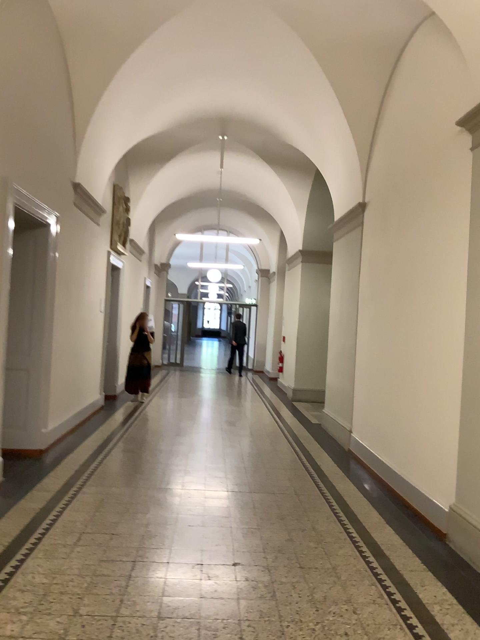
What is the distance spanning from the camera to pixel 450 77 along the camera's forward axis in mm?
4164

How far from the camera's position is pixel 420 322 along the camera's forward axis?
15.1 ft

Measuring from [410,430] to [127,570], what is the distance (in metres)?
2.69

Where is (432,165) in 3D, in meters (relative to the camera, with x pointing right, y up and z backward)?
(1.59, 1.27, -4.41)

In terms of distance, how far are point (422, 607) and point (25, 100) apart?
4.67 metres

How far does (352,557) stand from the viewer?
340cm

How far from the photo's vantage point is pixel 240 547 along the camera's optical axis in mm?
3453

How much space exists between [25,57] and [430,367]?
4.25 meters

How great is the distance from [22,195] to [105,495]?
2.59 metres

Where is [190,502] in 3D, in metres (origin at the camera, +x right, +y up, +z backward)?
(-0.40, -1.46, -4.22)

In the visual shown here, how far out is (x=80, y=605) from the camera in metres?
2.66

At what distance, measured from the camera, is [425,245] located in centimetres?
455

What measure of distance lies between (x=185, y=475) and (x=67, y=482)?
1039 millimetres

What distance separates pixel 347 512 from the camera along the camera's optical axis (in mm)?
4191

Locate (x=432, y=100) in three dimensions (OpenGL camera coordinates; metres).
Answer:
(1.60, 1.83, -4.46)

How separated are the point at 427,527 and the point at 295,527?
1044 mm

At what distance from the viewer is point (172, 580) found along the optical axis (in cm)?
298

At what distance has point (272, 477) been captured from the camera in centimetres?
499
